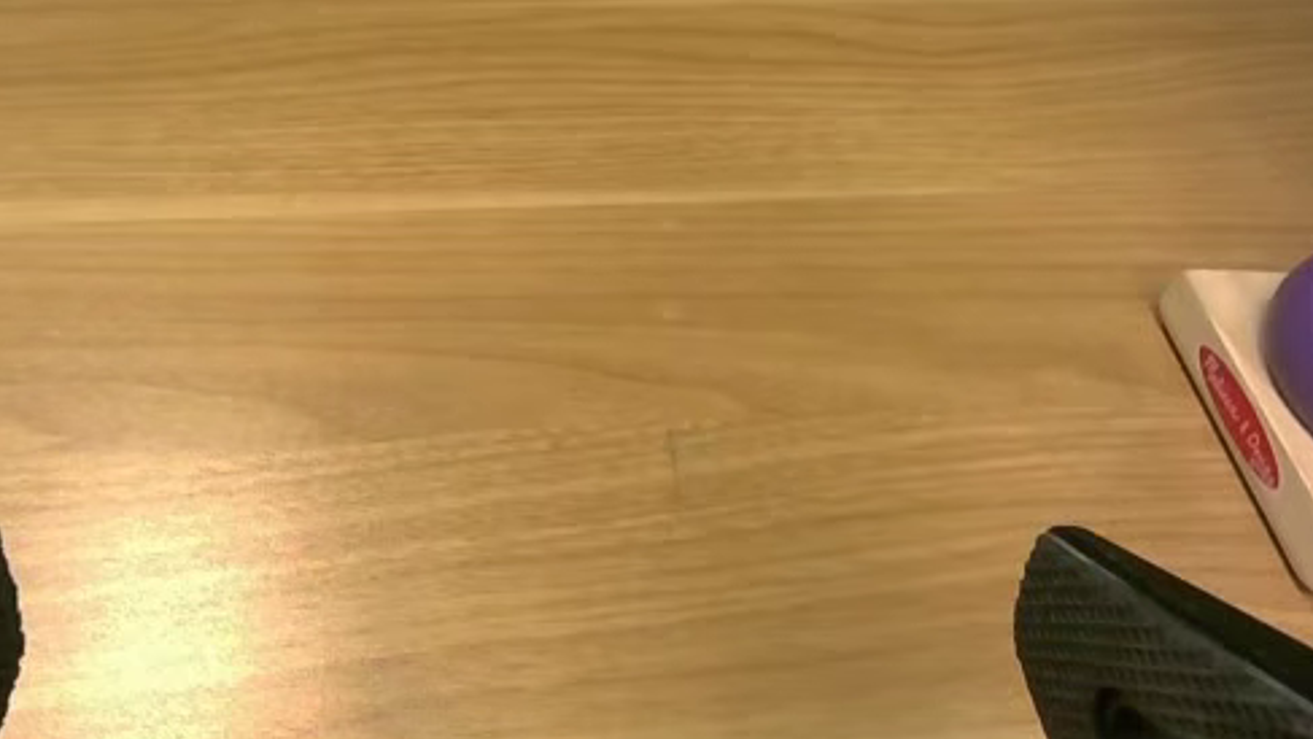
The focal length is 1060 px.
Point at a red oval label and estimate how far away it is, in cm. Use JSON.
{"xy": [1236, 411], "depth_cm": 24.8}
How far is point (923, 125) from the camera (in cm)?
34.4
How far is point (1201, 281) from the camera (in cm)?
27.0
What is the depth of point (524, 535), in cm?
23.1
